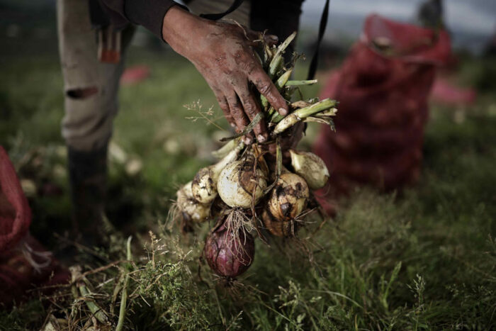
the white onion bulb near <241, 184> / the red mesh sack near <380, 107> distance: 82 cm.
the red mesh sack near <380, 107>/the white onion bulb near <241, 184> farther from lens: The red mesh sack.
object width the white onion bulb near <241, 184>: 8 cm.
